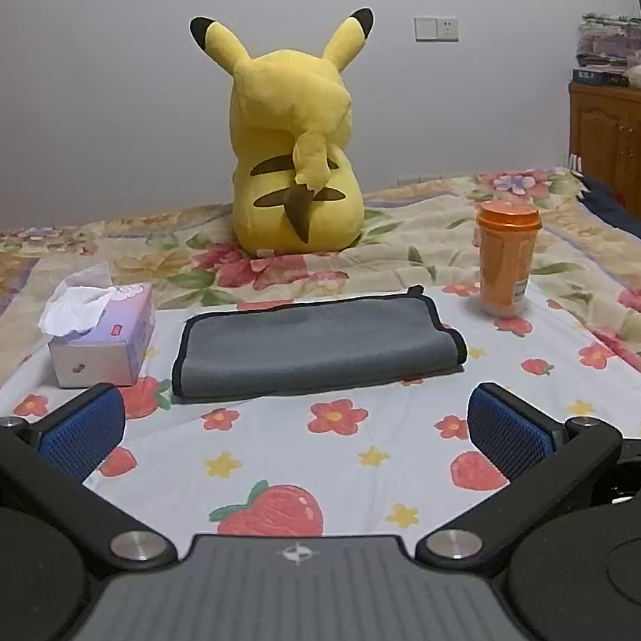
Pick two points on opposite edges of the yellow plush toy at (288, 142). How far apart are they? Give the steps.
True size ≈ 35.5 cm
Edge pixels: (283, 50), (294, 252)
Apparent size = sqrt((294 - 283)^2 + (252 - 50)^2) = 202 px
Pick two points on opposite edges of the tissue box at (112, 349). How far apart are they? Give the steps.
True size ≈ 7.4 cm
Edge pixels: (98, 322), (130, 384)
Apparent size = sqrt((130 - 98)^2 + (384 - 322)^2) = 70 px
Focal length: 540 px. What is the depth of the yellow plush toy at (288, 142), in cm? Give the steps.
Distance from the camera = focal length * true size / apparent size = 540 * 35.5 / 202 = 94.9 cm
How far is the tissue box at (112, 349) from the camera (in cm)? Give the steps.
Distance from the camera = focal length * true size / apparent size = 540 * 7.4 / 70 = 57.1 cm
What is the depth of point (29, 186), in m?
1.830
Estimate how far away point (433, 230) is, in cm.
100.7
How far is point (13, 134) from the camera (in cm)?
175.3
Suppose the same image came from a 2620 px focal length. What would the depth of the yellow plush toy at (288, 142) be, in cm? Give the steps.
Distance from the camera = focal length * true size / apparent size = 2620 * 35.5 / 202 = 460.4 cm
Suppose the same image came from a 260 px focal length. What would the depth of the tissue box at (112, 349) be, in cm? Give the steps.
Distance from the camera = focal length * true size / apparent size = 260 * 7.4 / 70 = 27.5 cm
